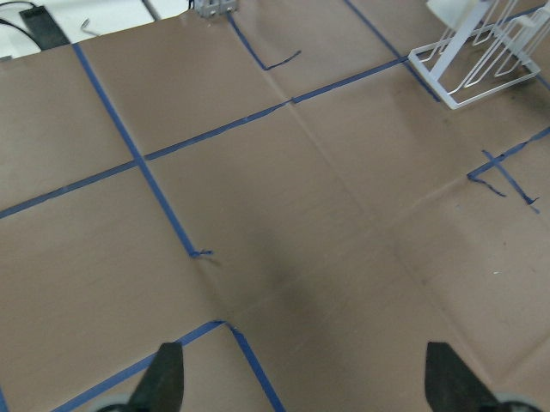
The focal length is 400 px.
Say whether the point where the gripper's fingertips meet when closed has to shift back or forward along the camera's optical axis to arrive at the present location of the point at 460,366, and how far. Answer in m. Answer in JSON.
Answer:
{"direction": "back", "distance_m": 0.036}

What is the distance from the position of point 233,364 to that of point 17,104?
44.5cm

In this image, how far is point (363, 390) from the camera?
1.508 ft

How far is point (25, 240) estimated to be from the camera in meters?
0.47

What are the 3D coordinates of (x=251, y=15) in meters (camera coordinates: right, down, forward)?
(-0.044, -0.328, 0.677)

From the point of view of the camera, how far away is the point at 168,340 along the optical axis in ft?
1.47

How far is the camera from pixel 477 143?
0.64 meters

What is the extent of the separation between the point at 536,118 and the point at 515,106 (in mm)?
41

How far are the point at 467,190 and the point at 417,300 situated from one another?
198 millimetres

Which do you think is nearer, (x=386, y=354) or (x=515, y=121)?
(x=386, y=354)

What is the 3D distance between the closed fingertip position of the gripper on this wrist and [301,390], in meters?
0.33

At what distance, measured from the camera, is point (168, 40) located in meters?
0.62

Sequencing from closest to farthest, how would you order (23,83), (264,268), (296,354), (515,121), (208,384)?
(208,384), (296,354), (264,268), (23,83), (515,121)

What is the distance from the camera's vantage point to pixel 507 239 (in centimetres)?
57.6

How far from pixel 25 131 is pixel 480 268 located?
63.9 centimetres

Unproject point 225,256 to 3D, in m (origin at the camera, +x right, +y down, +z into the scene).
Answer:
(-0.064, 0.061, 0.498)

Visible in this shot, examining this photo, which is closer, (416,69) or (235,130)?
(235,130)

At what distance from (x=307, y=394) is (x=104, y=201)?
1.104ft

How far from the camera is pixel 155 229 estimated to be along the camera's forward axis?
49.6 centimetres

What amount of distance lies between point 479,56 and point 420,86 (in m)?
0.16

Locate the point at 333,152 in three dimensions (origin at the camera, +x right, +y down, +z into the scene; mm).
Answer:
(82, -82, 588)

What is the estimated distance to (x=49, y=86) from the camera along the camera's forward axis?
555 mm

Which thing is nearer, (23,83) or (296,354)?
(296,354)

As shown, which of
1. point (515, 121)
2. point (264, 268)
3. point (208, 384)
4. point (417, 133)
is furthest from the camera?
point (515, 121)

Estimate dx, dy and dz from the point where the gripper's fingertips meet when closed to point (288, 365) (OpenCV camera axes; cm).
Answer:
(0.0, 12.4, 29.7)

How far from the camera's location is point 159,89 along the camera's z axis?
583 millimetres

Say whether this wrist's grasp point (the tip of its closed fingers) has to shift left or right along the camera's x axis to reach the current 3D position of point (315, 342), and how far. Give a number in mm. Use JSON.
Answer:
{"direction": "right", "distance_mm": 33}
